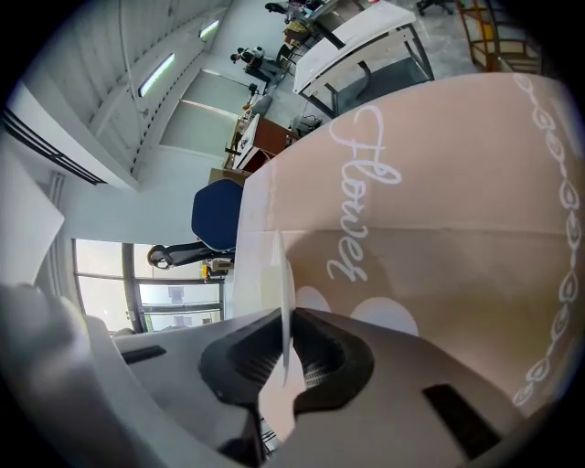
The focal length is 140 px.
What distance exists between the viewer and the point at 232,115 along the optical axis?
9.960 feet

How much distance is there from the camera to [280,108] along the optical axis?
7.677 ft

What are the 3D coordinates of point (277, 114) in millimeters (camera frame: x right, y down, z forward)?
(-336, -2649, 2403)

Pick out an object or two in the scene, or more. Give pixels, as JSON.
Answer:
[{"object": "cloth", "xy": [440, 184]}]

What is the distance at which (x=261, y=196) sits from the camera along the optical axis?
25.7cm

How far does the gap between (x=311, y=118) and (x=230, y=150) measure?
0.995 m

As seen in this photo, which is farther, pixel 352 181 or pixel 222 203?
pixel 222 203

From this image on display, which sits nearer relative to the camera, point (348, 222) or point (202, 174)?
point (348, 222)

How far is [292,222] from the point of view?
17.2cm

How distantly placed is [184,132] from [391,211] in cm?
439.3

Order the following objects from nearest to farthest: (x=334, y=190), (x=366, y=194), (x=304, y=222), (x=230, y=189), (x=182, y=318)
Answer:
(x=366, y=194)
(x=334, y=190)
(x=304, y=222)
(x=230, y=189)
(x=182, y=318)

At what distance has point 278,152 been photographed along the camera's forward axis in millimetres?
1205

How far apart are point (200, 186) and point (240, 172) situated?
3.309 ft

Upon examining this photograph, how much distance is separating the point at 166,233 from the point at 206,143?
2357mm

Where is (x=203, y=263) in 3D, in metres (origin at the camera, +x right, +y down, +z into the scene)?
(-2.013, 0.597, 2.767)

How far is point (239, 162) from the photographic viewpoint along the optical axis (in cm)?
133.9

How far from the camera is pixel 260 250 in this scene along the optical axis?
0.238 metres

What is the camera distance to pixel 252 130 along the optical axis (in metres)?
1.074
